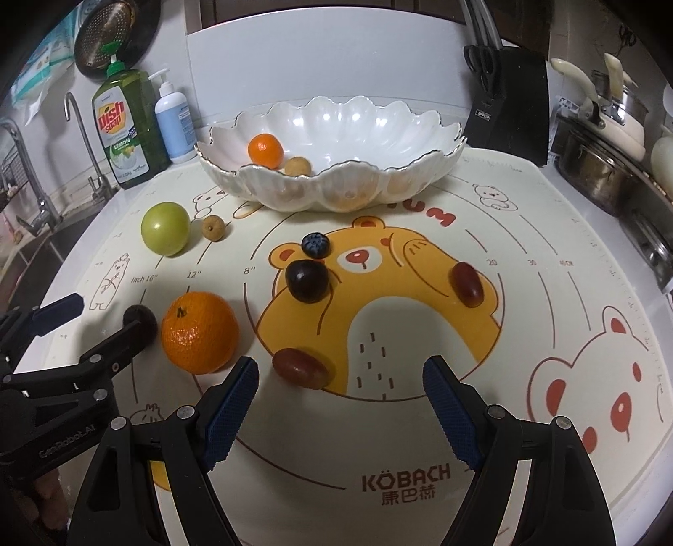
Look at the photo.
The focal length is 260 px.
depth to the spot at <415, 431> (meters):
0.114
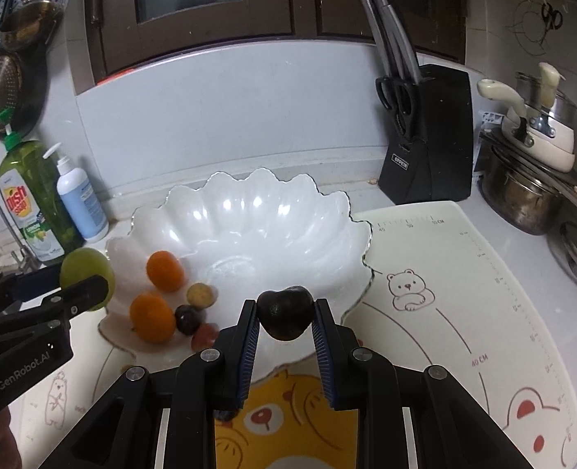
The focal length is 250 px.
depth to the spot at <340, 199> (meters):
0.280
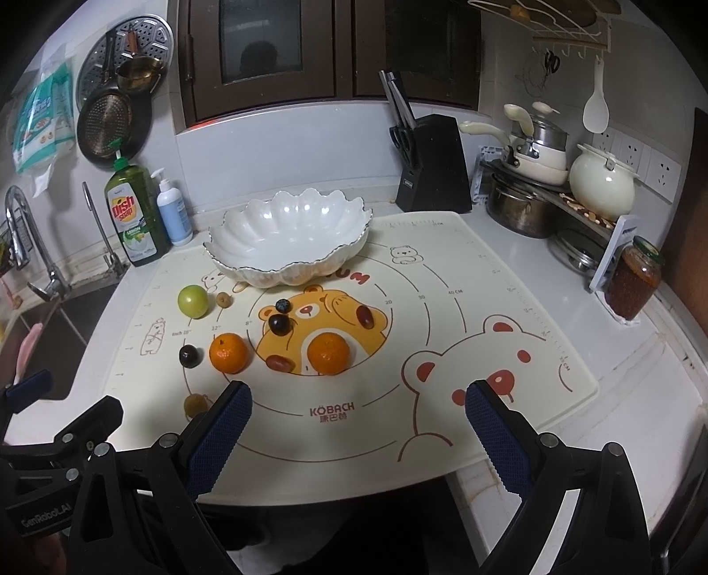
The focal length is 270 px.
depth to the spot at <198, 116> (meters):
0.447
